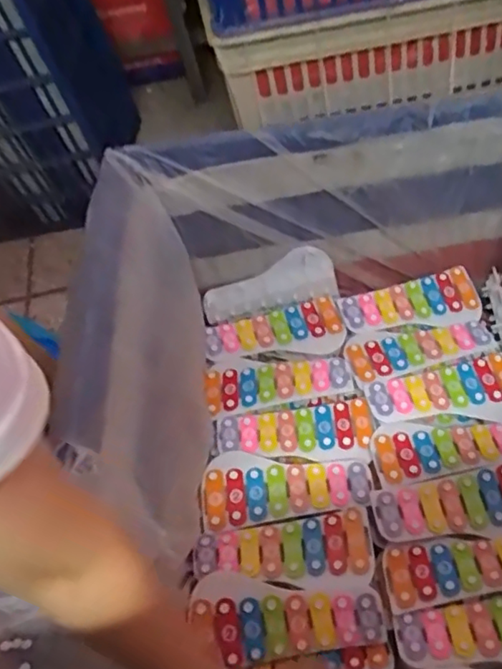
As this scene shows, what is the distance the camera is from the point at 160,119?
6.324 ft

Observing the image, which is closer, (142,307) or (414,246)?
(142,307)

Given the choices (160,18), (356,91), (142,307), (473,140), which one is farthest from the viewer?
(160,18)

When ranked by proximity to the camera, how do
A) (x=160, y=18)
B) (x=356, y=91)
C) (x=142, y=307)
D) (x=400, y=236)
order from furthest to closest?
(x=160, y=18), (x=356, y=91), (x=400, y=236), (x=142, y=307)

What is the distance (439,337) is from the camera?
87.5 cm

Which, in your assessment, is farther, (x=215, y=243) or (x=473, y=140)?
(x=215, y=243)

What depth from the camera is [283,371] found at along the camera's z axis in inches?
35.83

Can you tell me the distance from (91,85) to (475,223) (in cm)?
105.6

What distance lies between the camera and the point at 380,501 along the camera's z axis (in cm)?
69.6

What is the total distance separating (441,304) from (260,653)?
0.61 meters

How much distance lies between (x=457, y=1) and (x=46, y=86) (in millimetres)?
779

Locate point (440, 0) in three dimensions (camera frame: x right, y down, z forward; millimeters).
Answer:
(321, -536, 1003)

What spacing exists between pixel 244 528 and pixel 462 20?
0.91 metres

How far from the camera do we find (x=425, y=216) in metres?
0.92

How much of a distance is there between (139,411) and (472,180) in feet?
1.95

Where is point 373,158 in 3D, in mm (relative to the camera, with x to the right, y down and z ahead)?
(182, -245, 855)

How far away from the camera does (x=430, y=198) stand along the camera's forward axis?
0.89m

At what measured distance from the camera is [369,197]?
2.924ft

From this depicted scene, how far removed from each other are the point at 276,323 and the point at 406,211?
27.5cm

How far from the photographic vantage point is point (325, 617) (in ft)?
2.07

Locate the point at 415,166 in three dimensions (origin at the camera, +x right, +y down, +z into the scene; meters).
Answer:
(0.242, -0.237, 0.845)

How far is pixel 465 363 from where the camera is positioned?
0.84 meters

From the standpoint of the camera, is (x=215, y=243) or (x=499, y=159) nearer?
(x=499, y=159)
